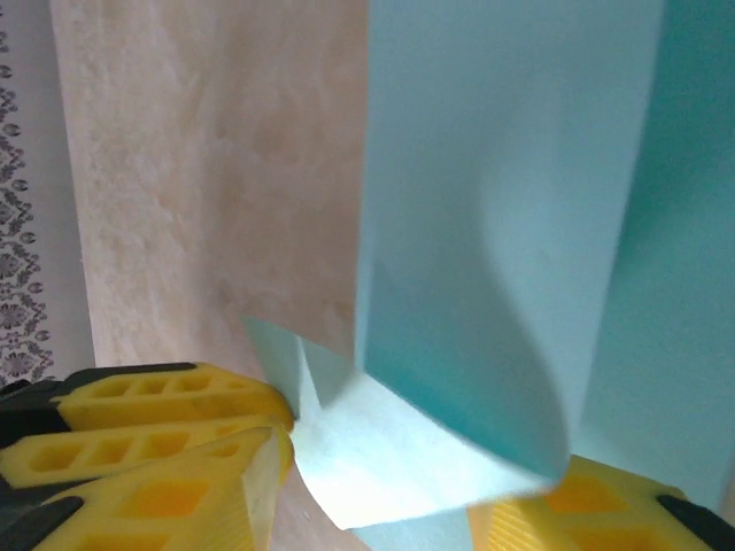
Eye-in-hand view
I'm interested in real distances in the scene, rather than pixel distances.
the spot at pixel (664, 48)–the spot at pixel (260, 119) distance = 14.3 centimeters
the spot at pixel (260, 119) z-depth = 18.2 centimeters
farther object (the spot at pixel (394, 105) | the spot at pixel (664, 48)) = The spot at pixel (394, 105)
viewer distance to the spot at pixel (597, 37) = 8.6 centimeters
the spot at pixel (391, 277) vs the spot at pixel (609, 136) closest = The spot at pixel (609, 136)
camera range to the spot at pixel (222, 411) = 13.0 centimeters
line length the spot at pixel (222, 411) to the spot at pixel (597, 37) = 12.9 centimeters
